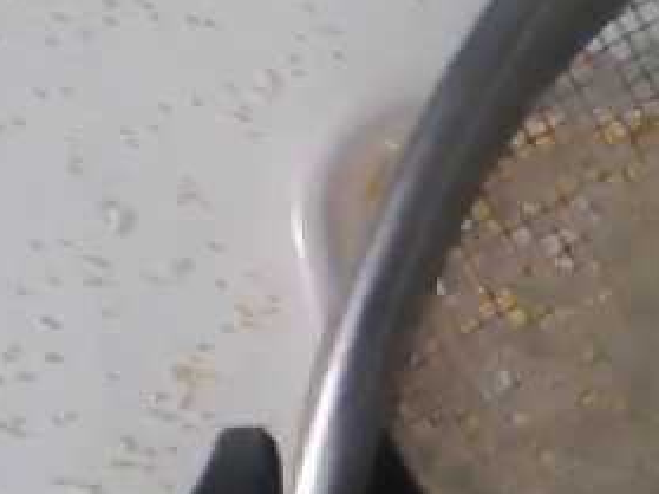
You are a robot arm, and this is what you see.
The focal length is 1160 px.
Could you tell me how far apart the surface at (235, 327) and the surface at (83, 403) really are?
(A) 5.9 centimetres
(B) 3.4 centimetres

B

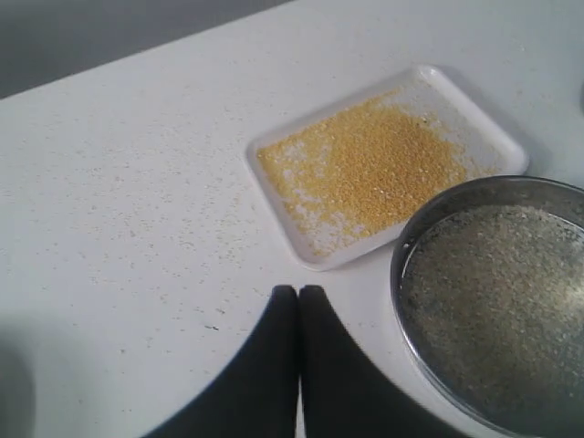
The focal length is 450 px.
Could you tell me how far apart the surface at (574, 122) and the surface at (391, 73) really are?
(A) 65.3 centimetres
(B) 20.0 centimetres
(C) 36.2 centimetres

B

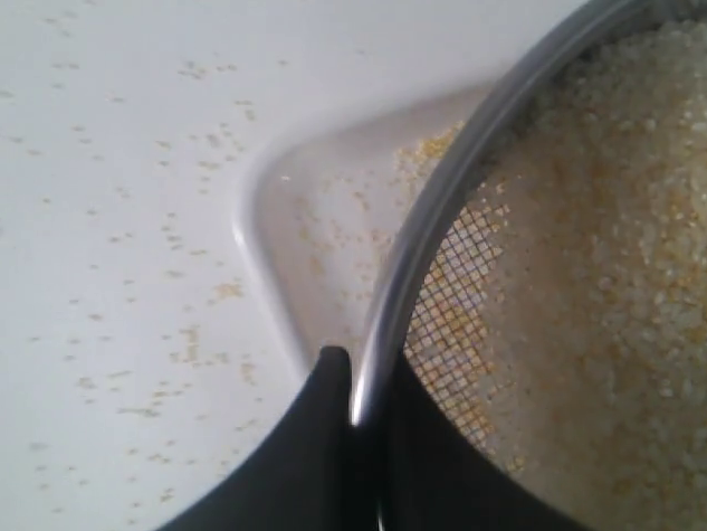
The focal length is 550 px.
Could you tell me how far apart the surface at (66, 147) and the surface at (294, 330) really are?
(A) 4.6 centimetres
(B) 2.3 centimetres
(C) 9.3 centimetres

C

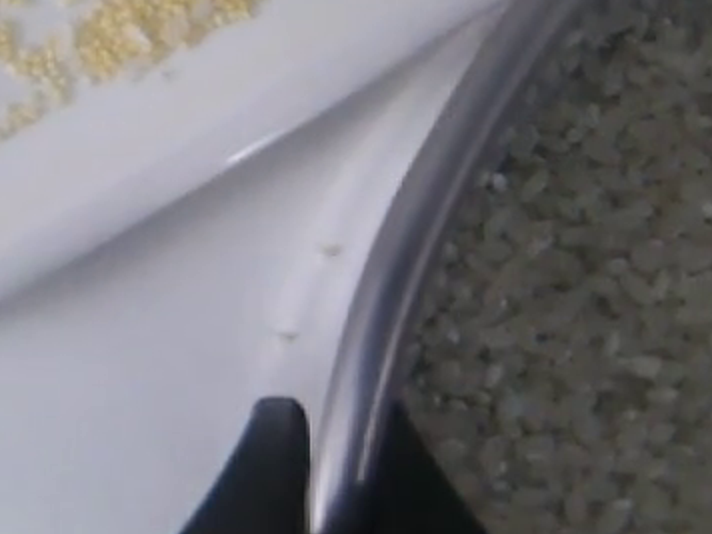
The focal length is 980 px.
Could you tell me how far apart the surface at (251, 3) and the surface at (505, 183) really are?
(A) 8.6 centimetres
(B) 18.1 centimetres
(C) 38.2 centimetres
(D) 4.1 centimetres

D

